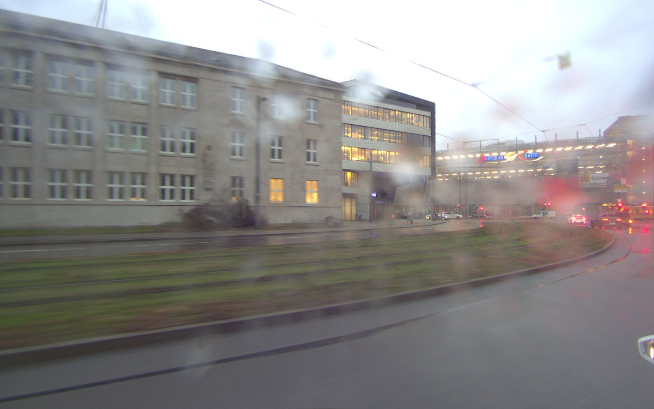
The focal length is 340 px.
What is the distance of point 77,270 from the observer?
683cm

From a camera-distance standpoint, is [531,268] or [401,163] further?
[401,163]

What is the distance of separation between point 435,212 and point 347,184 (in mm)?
17330

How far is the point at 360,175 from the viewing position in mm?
59528

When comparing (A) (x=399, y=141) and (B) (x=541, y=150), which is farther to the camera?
(A) (x=399, y=141)

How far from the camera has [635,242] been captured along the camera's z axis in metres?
52.8

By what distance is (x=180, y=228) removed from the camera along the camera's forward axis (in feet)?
67.7

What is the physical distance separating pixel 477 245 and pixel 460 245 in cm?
77

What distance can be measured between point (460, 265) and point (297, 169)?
22578 mm

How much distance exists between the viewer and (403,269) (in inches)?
295

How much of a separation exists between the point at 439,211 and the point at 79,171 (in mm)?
55162

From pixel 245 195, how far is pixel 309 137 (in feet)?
25.0

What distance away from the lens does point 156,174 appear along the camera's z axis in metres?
24.8

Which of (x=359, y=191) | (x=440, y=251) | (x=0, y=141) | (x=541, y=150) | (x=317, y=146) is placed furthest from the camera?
(x=359, y=191)

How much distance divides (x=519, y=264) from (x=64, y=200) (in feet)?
86.0

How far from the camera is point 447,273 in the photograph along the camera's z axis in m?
7.07

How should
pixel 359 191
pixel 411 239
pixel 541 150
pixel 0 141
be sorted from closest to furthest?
pixel 411 239 → pixel 0 141 → pixel 541 150 → pixel 359 191

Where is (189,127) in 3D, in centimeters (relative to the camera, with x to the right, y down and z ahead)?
(-1123, -607, 2685)

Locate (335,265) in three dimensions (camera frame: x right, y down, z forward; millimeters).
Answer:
(140, 1325, 7934)

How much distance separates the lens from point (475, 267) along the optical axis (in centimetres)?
794

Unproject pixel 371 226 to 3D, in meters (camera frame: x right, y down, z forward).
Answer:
(3.35, 1.51, 26.94)

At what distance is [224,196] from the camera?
26.7 meters
